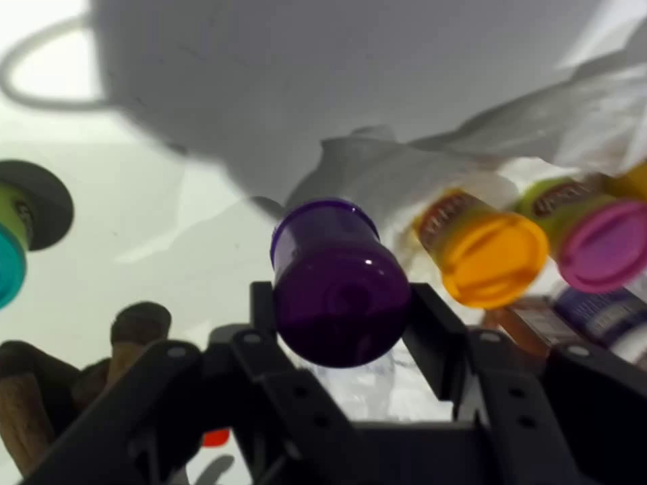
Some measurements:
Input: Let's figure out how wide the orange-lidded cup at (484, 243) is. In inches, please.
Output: approximately 2.4 inches
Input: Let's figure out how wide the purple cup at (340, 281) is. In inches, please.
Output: approximately 1.6 inches
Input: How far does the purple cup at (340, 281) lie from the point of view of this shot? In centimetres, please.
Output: approximately 15.3 centimetres
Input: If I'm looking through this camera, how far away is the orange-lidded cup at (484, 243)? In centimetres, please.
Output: approximately 23.0 centimetres
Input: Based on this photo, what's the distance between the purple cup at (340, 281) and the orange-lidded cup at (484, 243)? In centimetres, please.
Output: approximately 11.2 centimetres
